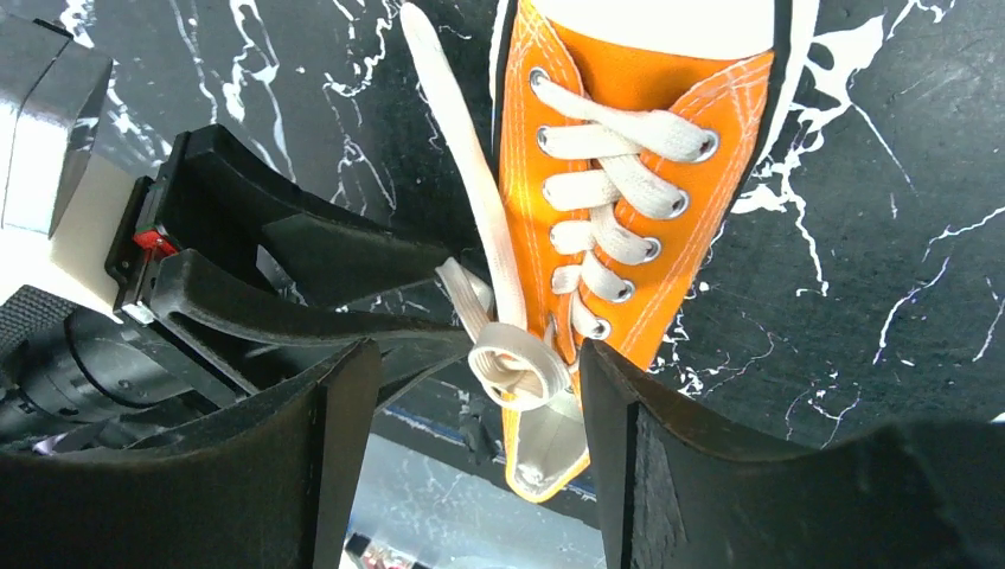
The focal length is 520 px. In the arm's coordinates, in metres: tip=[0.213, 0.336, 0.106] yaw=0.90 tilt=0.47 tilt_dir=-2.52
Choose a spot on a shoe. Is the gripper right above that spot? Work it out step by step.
Shoe: pixel (644, 85)
Where the gripper would land: (540, 253)
Offset right in the picture ≈ 0.026 m
Offset up in the picture ≈ 0.065 m
Picture right, in the arm's axes = (cos(yaw), sin(yaw)) = (cos(0.90), sin(0.90)) = (0.622, 0.783)
Picture up, in the arm's axes = (-sin(yaw), cos(yaw)) = (-0.783, 0.622)
Move = offset right × picture right + offset up × picture up = 0.026 × (0.622, 0.783) + 0.065 × (-0.783, 0.622) = (-0.035, 0.061) m
Goal = tip + move = (0.213, 0.336) + (-0.035, 0.061) = (0.178, 0.397) m
Distance to move = √((-0.035)² + 0.061²) = 0.070 m
Lined up (within 0.02 m)? 0.070 ≥ 0.02, so no
